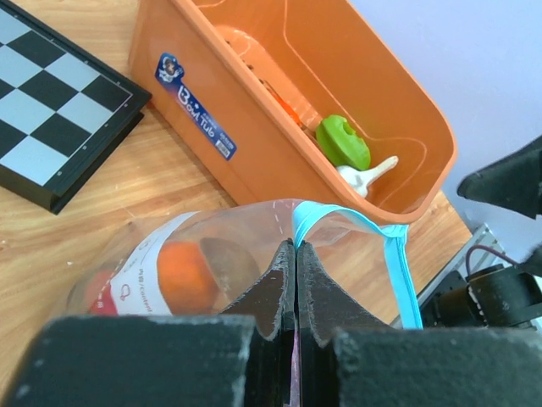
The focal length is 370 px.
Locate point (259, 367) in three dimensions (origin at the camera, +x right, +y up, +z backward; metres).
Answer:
(-0.001, -0.018, -0.039)

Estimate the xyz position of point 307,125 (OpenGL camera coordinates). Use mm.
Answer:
(58, 122, -567)

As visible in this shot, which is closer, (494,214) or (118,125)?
(118,125)

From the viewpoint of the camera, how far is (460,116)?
0.716 metres

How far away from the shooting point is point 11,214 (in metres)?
0.328

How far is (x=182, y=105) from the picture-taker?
0.390 meters

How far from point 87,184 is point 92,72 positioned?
11.8 centimetres

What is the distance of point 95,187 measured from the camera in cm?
37.5

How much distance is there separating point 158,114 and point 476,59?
23.15 inches

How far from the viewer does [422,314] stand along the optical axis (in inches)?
20.34

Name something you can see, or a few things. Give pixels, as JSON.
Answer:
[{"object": "zipper", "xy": [395, 255]}]

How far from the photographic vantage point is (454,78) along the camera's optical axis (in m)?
0.701

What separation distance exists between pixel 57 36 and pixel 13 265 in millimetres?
234

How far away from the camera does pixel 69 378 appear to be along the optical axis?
0.032m

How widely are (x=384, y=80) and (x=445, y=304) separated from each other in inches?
13.20

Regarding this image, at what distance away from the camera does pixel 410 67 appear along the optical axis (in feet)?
2.483

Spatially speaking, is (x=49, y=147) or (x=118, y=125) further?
(x=118, y=125)

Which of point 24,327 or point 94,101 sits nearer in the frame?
point 24,327
